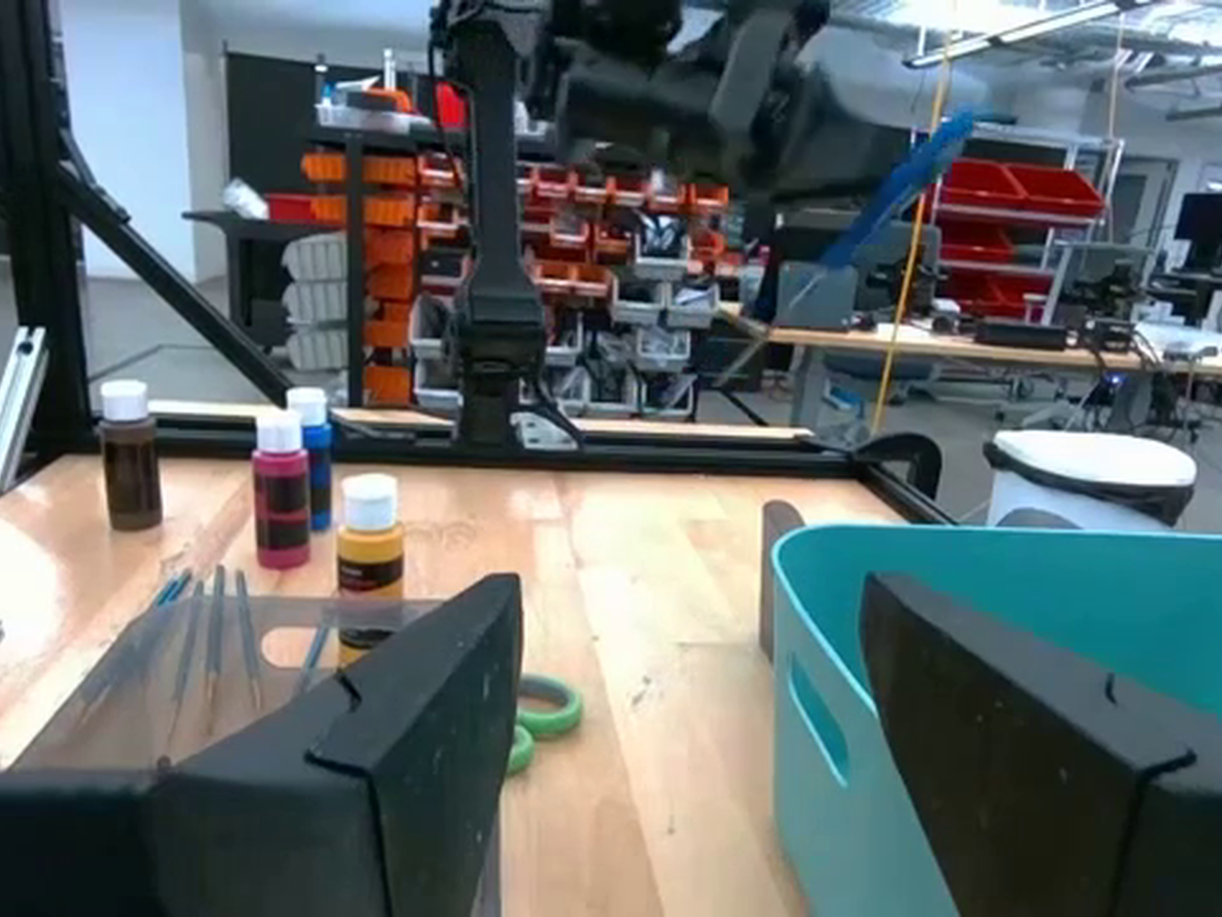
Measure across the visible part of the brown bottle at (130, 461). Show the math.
Real span ≈ 10.3 cm
Edge pixels: (122, 379), (137, 529)
Apparent span = √((137 − 122)² + (529 − 379)²) = 151 px
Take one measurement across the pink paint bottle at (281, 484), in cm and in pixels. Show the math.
Real span ≈ 10.2 cm
Edge pixels: (278, 411), (285, 568)
Apparent span = √((285 − 278)² + (568 − 411)²) = 157 px
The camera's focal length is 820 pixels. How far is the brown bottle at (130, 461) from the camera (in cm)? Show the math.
Distance from the camera = focal length × real span ÷ apparent span = 820 × 10.3 ÷ 151 = 55.9 cm
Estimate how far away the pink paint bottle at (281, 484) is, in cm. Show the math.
Distance from the camera = focal length × real span ÷ apparent span = 820 × 10.2 ÷ 157 = 53.3 cm
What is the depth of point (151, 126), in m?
4.829
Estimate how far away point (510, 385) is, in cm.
75.7
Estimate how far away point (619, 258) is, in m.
2.344
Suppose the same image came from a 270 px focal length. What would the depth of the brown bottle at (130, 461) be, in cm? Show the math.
Distance from the camera = focal length × real span ÷ apparent span = 270 × 10.3 ÷ 151 = 18.4 cm
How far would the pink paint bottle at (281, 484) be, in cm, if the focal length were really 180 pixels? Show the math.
Distance from the camera = focal length × real span ÷ apparent span = 180 × 10.2 ÷ 157 = 11.7 cm
